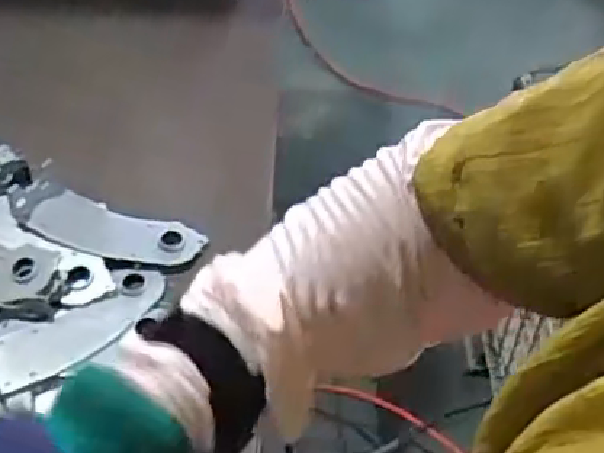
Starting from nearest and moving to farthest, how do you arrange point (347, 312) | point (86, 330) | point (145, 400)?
point (145, 400), point (347, 312), point (86, 330)

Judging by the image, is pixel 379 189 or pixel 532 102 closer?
pixel 532 102

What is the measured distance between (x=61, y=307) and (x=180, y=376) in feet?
1.518

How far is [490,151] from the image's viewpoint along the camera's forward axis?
13.95 inches

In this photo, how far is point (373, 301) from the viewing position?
391 mm

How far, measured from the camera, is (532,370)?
0.320 m

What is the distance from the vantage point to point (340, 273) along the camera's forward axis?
0.392 metres

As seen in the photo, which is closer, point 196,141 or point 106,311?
point 106,311

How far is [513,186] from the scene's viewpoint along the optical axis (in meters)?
0.344

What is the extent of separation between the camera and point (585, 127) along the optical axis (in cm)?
31.8

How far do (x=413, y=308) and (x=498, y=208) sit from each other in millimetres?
77

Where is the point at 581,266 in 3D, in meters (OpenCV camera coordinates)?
(0.109, 0.016, 0.331)

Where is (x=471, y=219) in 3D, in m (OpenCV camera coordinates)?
(0.072, -0.003, 0.360)

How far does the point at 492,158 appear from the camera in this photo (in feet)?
1.156

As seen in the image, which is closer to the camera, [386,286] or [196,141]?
[386,286]

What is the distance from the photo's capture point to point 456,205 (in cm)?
37.1

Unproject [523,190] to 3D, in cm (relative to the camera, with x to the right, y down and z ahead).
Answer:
(8.9, -1.4, 34.0)

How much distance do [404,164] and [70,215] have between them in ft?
1.625

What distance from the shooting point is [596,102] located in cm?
31.8

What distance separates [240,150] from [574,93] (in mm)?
784

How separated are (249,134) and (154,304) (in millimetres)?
368

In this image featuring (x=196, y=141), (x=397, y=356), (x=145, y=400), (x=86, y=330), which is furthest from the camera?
(x=196, y=141)

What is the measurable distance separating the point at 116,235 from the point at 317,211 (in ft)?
1.479
